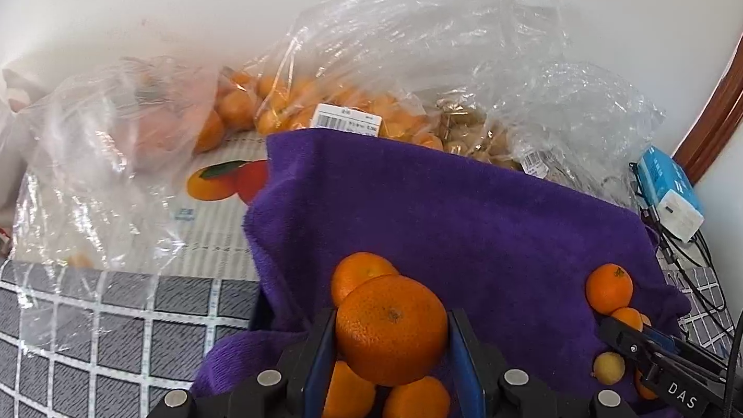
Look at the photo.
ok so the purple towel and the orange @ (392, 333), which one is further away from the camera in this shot The purple towel
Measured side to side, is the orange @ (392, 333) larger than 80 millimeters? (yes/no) No
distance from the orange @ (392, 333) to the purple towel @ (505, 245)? 166 millimeters
